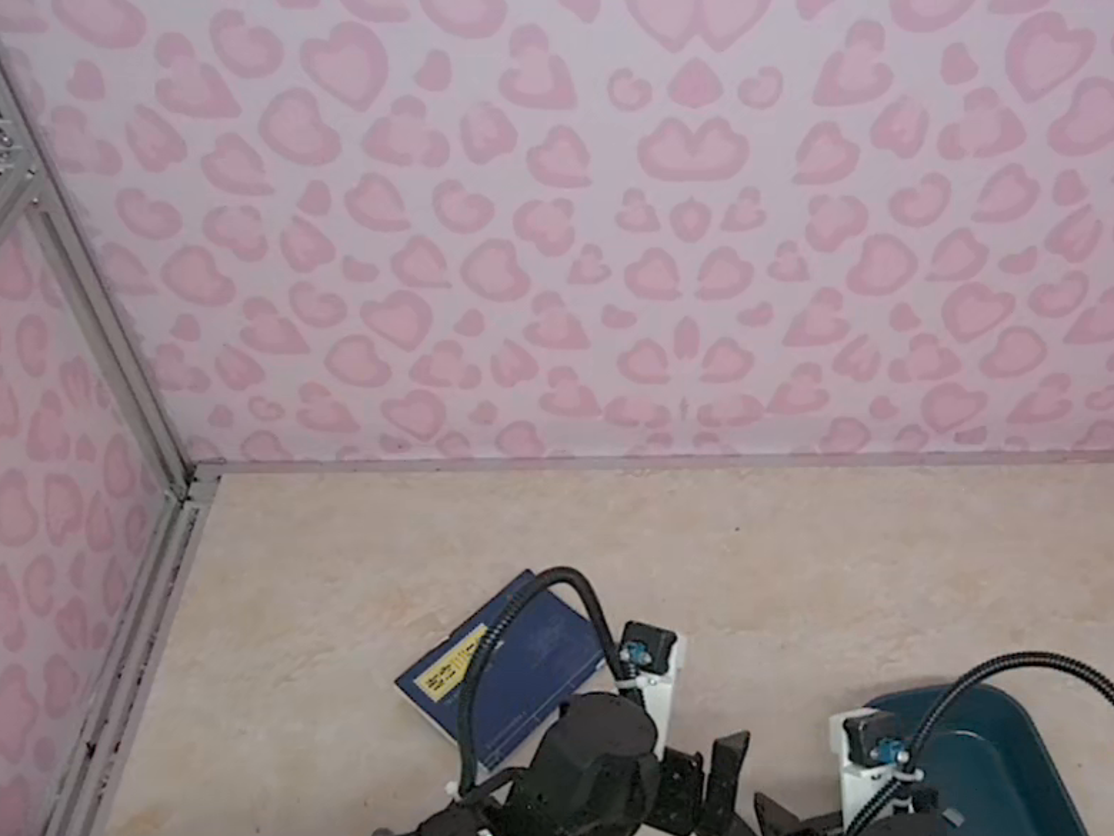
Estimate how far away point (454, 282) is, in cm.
108.6
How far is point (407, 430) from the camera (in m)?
1.240
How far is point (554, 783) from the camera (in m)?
0.621
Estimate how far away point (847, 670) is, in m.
1.056
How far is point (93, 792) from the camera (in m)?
1.001
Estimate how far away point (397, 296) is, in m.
1.100
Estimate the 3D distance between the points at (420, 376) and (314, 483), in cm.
18.4
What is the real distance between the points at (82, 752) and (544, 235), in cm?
68.4
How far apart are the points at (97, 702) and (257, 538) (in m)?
0.234
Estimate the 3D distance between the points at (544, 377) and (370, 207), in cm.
25.6
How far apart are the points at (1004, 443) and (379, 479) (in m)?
0.734
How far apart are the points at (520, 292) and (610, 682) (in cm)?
40.9
